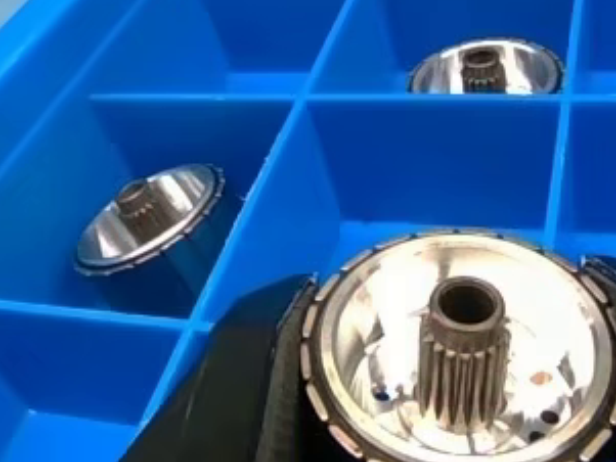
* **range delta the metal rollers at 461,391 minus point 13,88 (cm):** -8
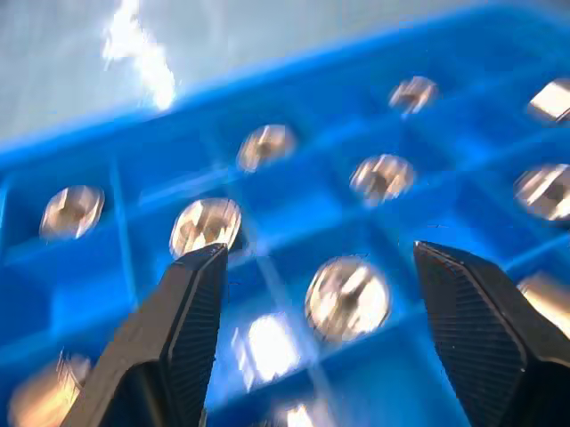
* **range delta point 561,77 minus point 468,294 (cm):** 13
